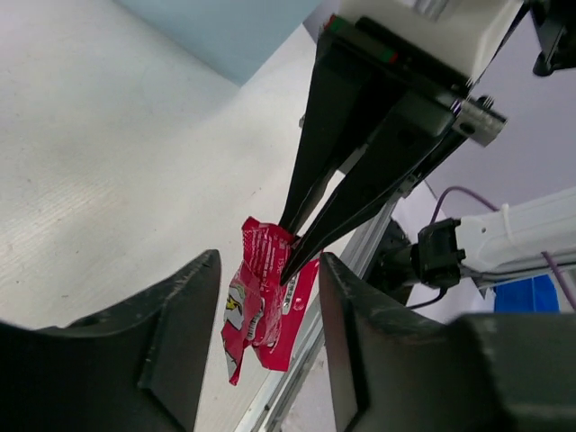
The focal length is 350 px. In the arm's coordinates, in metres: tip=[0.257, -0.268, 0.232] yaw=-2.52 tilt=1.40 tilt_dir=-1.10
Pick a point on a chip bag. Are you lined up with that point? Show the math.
Chip bag: at (265, 312)
Where the gripper would land if it went straight down: (108, 322)
Offset right in the picture ≈ 0.023 m
Offset up in the picture ≈ -0.015 m (as if seen from straight overhead; perspective puts the point's pixel above the landing spot)
Picture right, in the arm's axes = (cos(yaw), sin(yaw)) = (cos(-2.52), sin(-2.52)) = (-0.813, -0.582)
Picture up, in the arm's axes = (-sin(yaw), cos(yaw)) = (0.582, -0.813)
Move = offset right × picture right + offset up × picture up = 0.023 × (-0.813, -0.582) + (-0.015) × (0.582, -0.813) = (-0.027, -0.001) m
Goal = tip + move = (0.257, -0.268) + (-0.027, -0.001) = (0.230, -0.269) m
Distance to move = √((-0.027)² + (-0.001)²) = 0.027 m
Lined up (within 0.02 m)? 0.027 ≥ 0.02, so no
